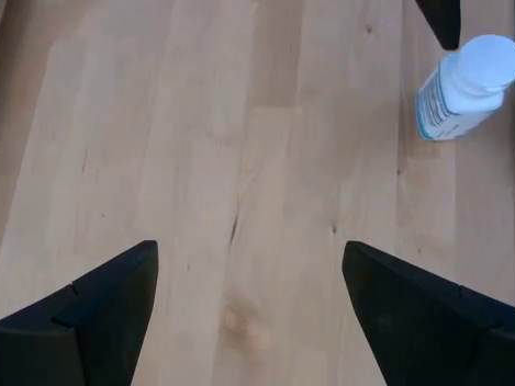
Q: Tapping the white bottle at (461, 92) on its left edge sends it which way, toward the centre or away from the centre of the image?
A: away from the centre
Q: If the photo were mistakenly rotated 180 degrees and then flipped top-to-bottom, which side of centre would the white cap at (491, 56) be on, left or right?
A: left
